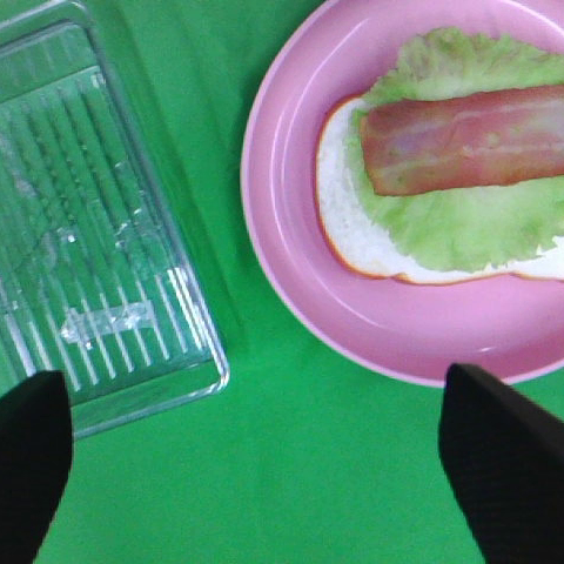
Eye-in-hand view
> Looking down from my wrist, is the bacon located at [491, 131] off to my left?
no
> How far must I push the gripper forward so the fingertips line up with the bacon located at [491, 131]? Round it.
17 centimetres
